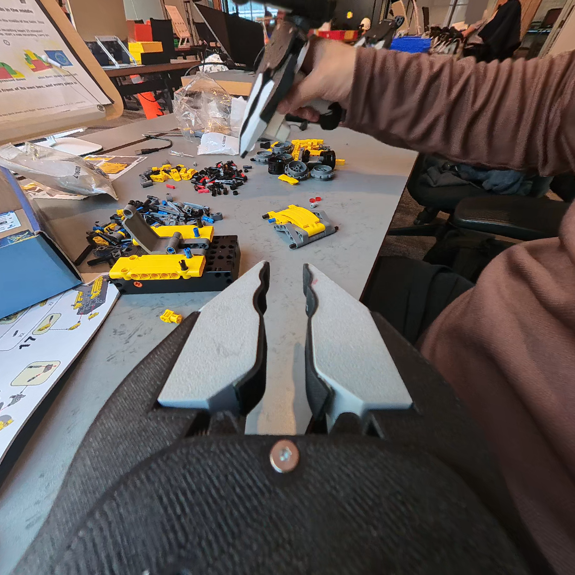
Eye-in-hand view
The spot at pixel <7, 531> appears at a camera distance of 11.5 cm.
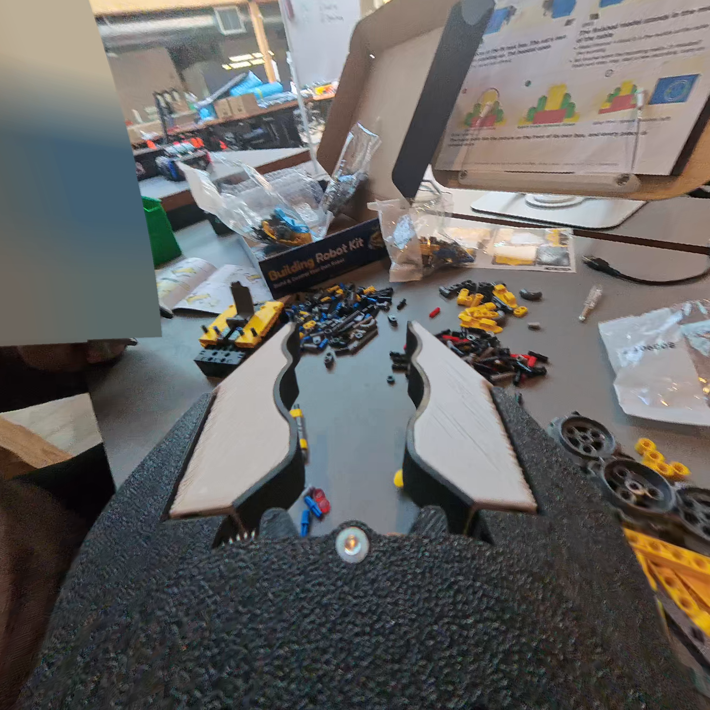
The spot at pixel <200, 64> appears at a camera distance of 442.7 cm.
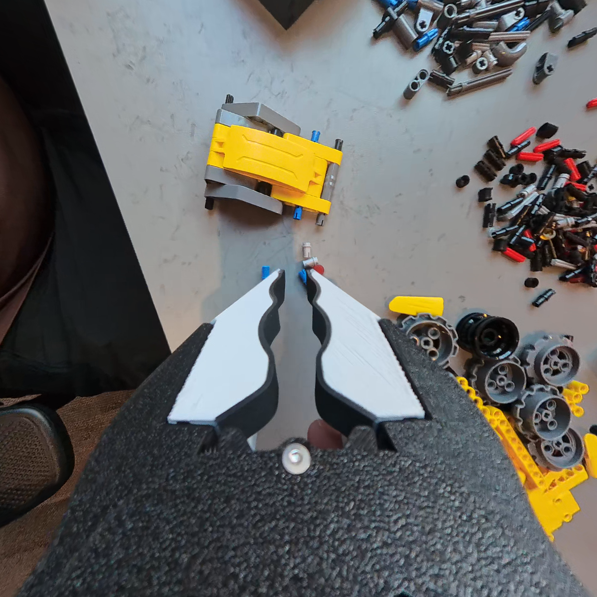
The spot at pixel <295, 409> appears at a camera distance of 18.2 cm.
